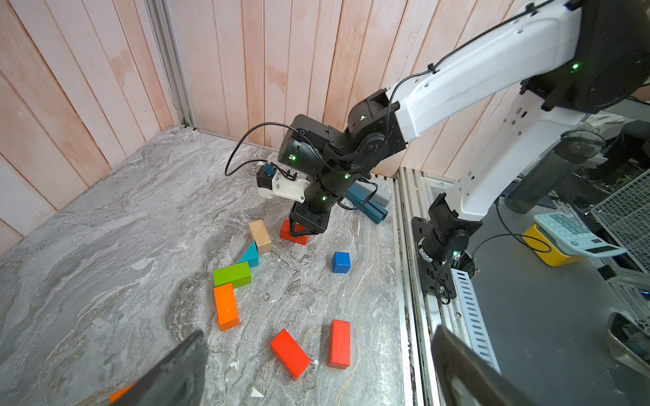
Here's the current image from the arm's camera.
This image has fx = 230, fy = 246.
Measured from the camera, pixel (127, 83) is 54.6 cm away.
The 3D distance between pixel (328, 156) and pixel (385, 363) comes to 32.5 cm.
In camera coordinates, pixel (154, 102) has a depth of 63.3 cm.
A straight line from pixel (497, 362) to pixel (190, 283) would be 55.9 cm long.
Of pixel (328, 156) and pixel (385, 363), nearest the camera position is pixel (328, 156).
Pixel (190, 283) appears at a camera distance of 40.3 cm.
